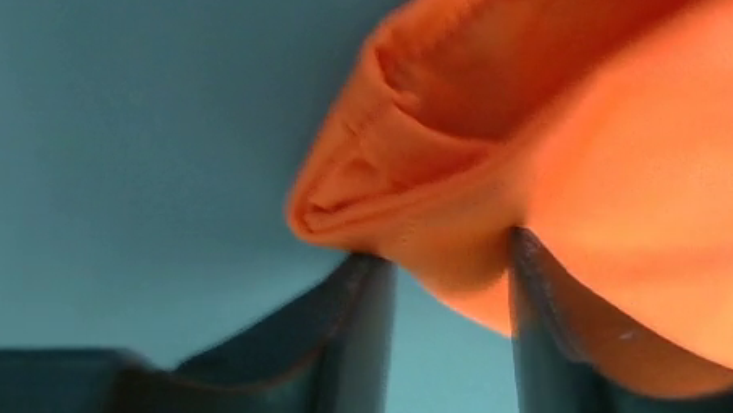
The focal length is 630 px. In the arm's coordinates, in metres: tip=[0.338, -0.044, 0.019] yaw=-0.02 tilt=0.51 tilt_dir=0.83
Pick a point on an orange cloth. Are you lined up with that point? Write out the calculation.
Orange cloth: at (680, 72)
Spot straight below the gripper: (449, 244)
Error right in the image ≈ 0.047 m
Error up in the image ≈ 0.041 m
Image right, in the arm's axes = (cos(yaw), sin(yaw)) = (cos(-0.02), sin(-0.02)) = (1.000, -0.020)
Image up, in the arm's axes = (-sin(yaw), cos(yaw)) = (0.020, 1.000)
Move = error right * image right + error up * image up = 0.047 * (1.000, -0.020) + 0.041 * (0.020, 1.000) = (0.048, 0.040) m
New position = tip + move = (0.338, -0.044) + (0.048, 0.040) = (0.386, -0.004) m
Length of the move = sqrt(0.048^2 + 0.040^2) = 0.062 m
Lined up (within 0.02 m)? 0.062 >= 0.02, so no
